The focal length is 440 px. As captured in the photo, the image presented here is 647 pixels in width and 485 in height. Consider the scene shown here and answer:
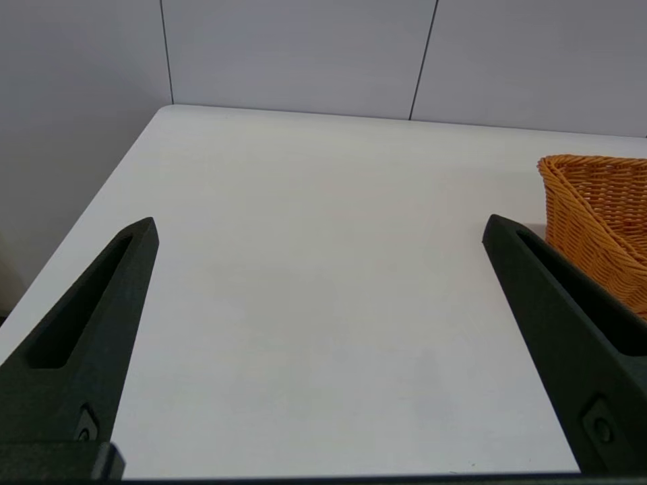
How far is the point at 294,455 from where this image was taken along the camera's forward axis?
276mm

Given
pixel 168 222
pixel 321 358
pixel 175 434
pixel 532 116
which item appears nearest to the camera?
pixel 175 434

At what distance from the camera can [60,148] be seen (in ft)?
2.311

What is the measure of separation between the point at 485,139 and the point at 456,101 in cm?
7.5

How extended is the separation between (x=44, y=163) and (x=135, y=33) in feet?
0.983

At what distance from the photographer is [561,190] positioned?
418 mm

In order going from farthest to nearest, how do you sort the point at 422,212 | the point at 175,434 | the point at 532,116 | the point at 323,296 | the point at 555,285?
the point at 532,116 → the point at 422,212 → the point at 323,296 → the point at 175,434 → the point at 555,285

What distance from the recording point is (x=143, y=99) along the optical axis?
65.5 centimetres

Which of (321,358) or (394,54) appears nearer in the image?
(321,358)

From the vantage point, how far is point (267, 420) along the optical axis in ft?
0.959

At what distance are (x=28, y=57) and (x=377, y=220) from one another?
560 mm

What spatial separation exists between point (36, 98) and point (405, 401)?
691 mm

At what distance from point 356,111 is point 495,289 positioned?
38.2 cm

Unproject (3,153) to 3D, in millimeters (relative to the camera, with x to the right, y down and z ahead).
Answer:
(-549, -153, 706)

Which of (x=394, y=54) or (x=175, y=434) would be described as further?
(x=394, y=54)

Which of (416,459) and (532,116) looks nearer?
(416,459)

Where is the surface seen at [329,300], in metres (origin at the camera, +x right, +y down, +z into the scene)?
(0.004, 0.052, 0.386)

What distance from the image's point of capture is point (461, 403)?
32.5 centimetres

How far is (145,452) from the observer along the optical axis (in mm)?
263

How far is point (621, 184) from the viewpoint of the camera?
19.28 inches

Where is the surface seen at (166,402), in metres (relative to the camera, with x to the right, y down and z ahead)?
(-0.108, 0.111, 0.291)

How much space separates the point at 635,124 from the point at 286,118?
0.570 meters

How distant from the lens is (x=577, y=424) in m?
0.088
